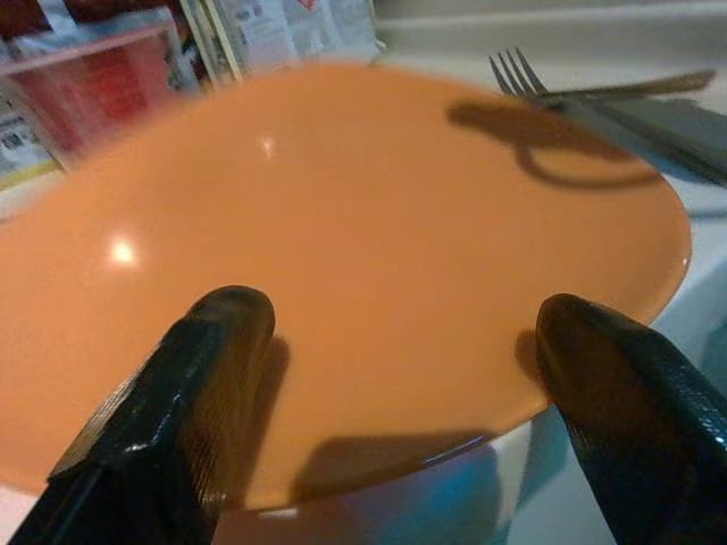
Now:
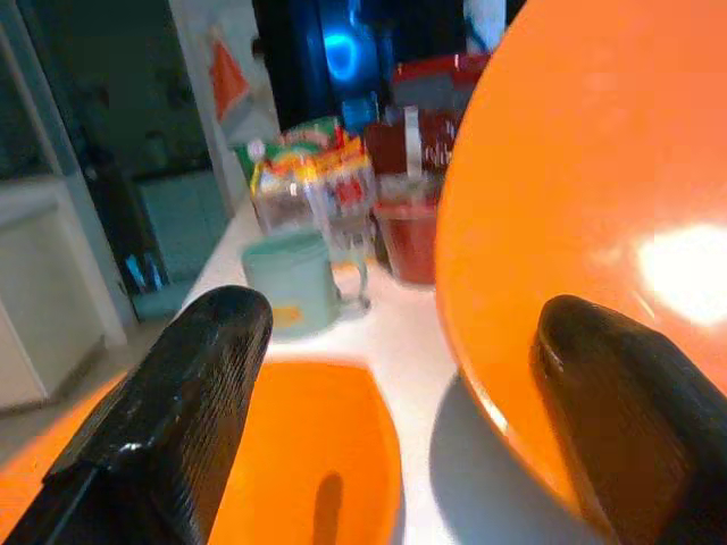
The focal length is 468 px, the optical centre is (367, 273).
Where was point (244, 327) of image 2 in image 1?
on the gripper
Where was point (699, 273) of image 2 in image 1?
out of view
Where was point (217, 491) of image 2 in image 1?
on the gripper
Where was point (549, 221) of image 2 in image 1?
out of view
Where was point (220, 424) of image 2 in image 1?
on the gripper
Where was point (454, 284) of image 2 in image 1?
moved
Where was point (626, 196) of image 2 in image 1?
out of view
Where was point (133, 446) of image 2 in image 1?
on the gripper
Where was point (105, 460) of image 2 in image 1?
on the gripper
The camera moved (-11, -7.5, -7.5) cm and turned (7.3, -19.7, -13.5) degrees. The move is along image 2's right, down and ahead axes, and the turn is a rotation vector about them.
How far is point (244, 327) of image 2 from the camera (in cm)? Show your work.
Match in image 1: it moves with the camera, so can't triangulate
Estimated depth: about 8.6 cm
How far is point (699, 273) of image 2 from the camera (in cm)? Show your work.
Match in image 1: out of view, so can't triangulate
Estimated depth: about 12.0 cm
